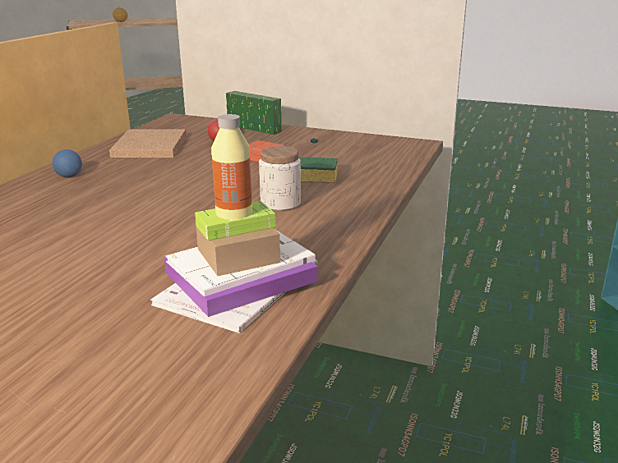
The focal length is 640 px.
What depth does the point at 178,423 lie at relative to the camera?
71.2cm

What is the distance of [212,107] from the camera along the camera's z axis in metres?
2.041

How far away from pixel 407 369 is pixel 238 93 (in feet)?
3.412

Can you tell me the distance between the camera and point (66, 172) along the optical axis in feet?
4.652

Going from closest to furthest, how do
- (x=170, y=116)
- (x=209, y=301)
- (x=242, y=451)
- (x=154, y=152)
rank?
(x=242, y=451) < (x=209, y=301) < (x=154, y=152) < (x=170, y=116)

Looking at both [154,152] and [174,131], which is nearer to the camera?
[154,152]

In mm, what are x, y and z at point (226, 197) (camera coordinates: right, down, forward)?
(-118, -49, 914)

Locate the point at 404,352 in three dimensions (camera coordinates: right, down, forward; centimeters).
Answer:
(32.1, 40.6, 214.1)

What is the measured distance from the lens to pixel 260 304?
924 millimetres

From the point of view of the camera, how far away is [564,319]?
93.72 inches

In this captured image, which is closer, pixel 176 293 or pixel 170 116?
pixel 176 293

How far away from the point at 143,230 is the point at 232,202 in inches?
13.16

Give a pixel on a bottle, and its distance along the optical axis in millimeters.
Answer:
(232, 170), 897 millimeters

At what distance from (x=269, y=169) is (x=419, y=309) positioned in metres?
1.006

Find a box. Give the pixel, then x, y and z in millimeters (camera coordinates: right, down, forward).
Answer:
(235, 226), at (-106, -7, 928)

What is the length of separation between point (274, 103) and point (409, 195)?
21.26 inches

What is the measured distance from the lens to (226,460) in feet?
2.175

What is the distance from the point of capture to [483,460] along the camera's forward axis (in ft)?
5.713

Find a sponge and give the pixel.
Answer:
[318, 169]

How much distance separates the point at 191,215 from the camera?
124.6 cm
